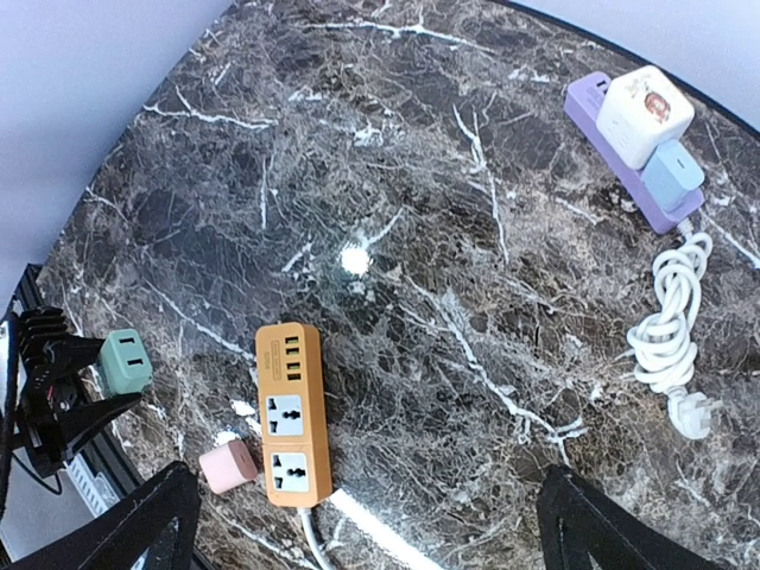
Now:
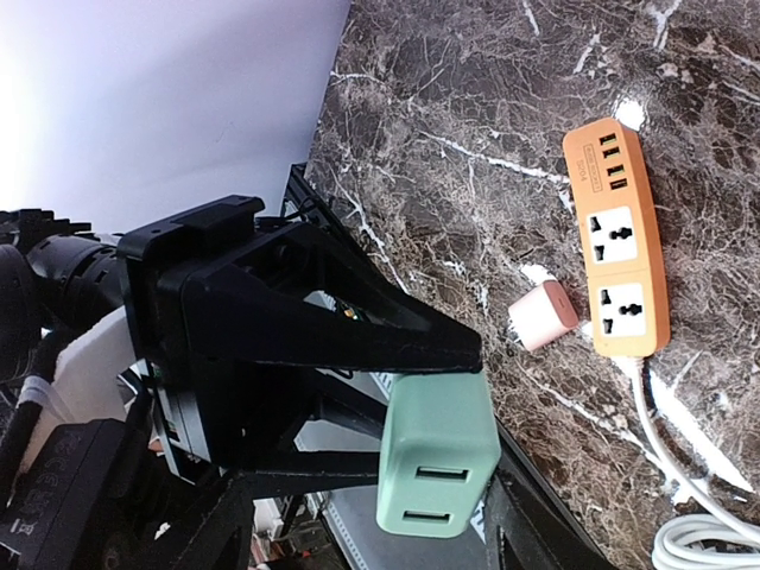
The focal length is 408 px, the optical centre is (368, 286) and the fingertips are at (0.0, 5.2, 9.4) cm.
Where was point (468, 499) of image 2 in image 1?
out of view
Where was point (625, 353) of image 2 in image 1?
[293, 503]
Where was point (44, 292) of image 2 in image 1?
out of view
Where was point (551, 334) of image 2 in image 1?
[234, 482]
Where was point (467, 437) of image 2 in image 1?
out of view
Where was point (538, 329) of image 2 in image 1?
[223, 478]
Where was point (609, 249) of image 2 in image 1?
[281, 425]
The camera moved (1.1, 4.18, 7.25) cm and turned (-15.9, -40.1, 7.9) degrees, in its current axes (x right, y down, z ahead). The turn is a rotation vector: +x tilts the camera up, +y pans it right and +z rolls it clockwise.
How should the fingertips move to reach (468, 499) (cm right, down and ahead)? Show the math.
In image 1: out of view, so can't triangulate
Depth by eye ≈ 9.2 cm
Right of the camera ≈ 2.5 cm
Down from the camera ≈ 5.4 cm
From the fingertips = (right, down, depth) - fingertips = (2.5, 5.4, 9.2) - (0.0, 5.2, 9.4) = (2.5, 0.2, -0.2) cm
Would closing now pinch that exact spot? maybe
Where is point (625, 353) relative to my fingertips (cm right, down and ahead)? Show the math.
In image 1: (293, 503)
Lens distortion: too large to triangulate
Depth by eye ≈ 22.9 cm
Right of the camera ≈ 16.8 cm
Down from the camera ≈ 4.4 cm
From the fingertips = (right, down, depth) - fingertips = (16.8, 4.4, 22.9) - (0.0, 5.2, 9.4) = (16.8, -0.8, 13.5) cm
Would closing now pinch that exact spot? no
